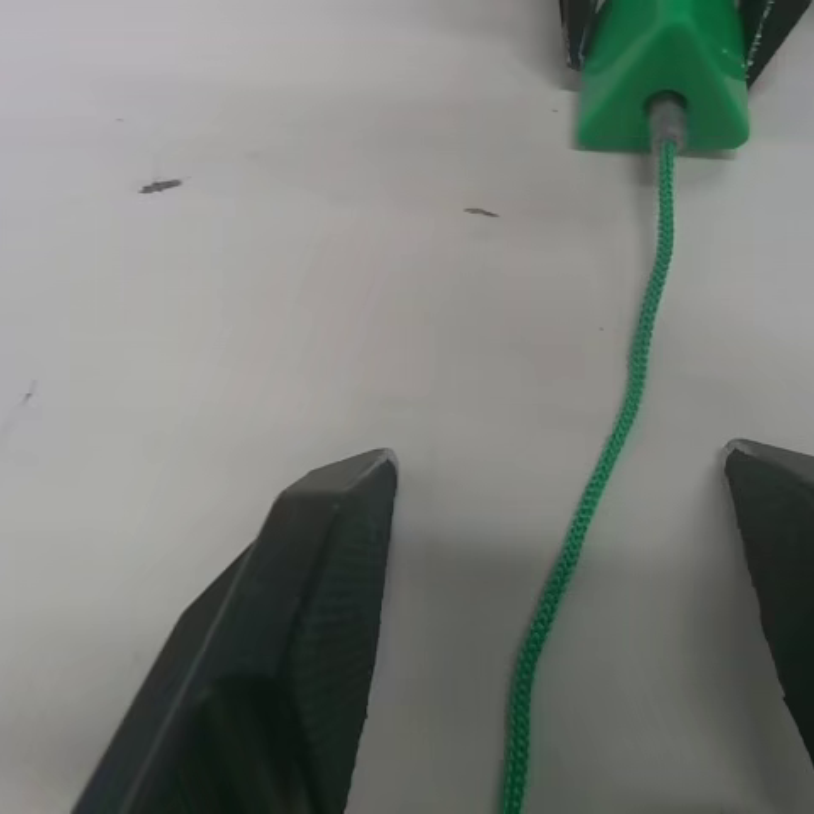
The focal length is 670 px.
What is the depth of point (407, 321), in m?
0.117
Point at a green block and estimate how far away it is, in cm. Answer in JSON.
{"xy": [657, 46], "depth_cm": 11.1}
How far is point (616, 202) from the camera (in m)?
0.126
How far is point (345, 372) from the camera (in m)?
0.113
